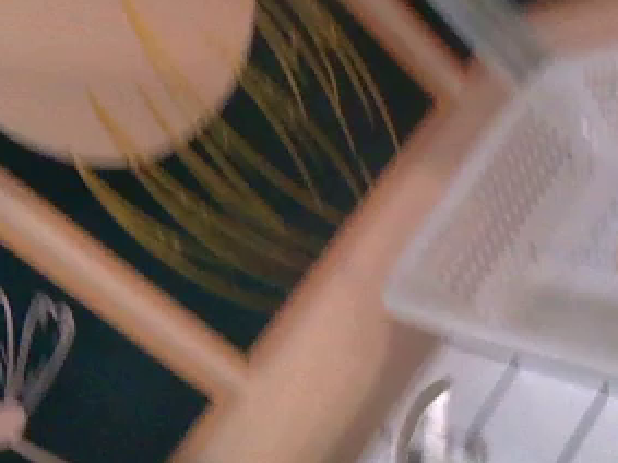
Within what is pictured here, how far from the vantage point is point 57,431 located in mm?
713

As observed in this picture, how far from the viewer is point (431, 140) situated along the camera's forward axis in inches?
32.92

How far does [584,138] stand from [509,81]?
0.16 m

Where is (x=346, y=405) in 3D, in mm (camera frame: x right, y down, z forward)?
(36, 163, 812)

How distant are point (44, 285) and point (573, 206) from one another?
442 millimetres

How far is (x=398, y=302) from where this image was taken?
650 millimetres

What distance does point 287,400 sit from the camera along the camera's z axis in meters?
0.79

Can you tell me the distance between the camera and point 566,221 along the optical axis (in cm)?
72.2

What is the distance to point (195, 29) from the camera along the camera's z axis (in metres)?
0.74

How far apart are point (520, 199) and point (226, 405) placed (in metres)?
0.31

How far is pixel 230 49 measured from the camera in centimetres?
75.4

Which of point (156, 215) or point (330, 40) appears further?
point (330, 40)

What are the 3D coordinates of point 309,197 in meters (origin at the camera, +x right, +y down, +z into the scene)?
(0.002, -0.031, 0.791)

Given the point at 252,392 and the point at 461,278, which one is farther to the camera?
the point at 252,392

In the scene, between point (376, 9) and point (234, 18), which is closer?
point (234, 18)

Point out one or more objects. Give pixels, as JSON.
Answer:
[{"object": "thin cord", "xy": [402, 453]}]

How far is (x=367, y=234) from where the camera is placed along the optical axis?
2.673 ft

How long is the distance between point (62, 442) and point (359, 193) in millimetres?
335
